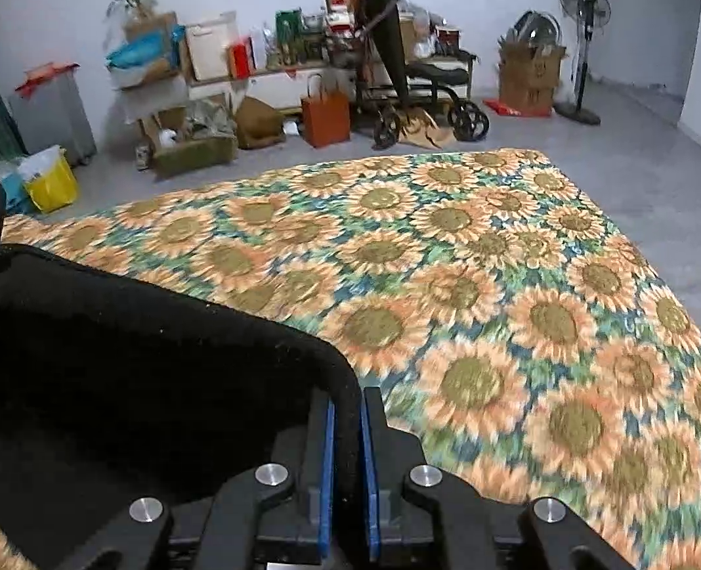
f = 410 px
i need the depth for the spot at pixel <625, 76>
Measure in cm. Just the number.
234.0
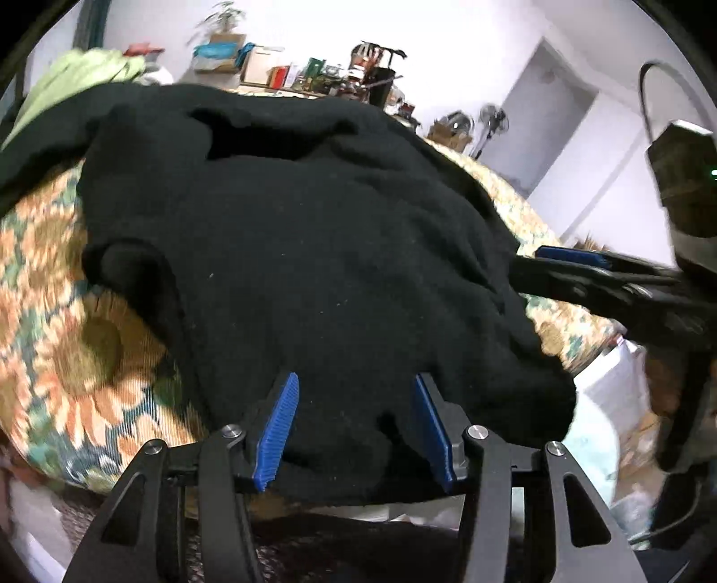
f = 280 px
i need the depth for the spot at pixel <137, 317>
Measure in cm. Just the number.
9.6
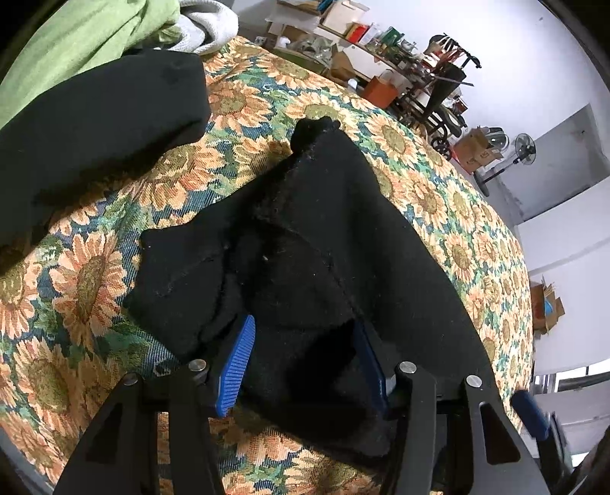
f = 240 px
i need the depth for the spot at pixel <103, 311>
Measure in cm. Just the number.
8.8
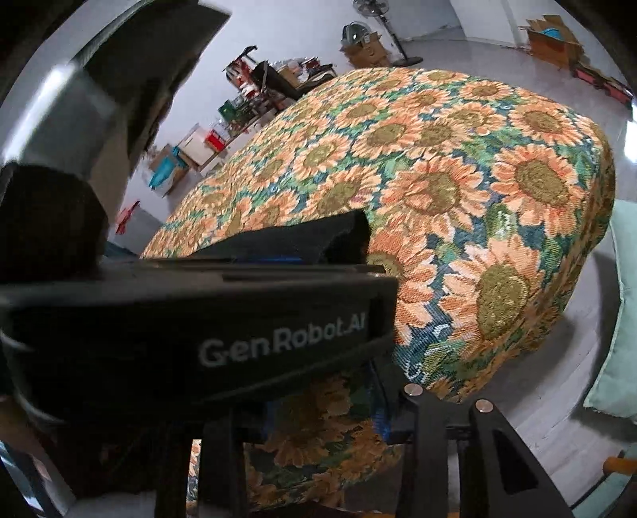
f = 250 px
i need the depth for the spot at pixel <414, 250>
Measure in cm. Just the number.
13.2
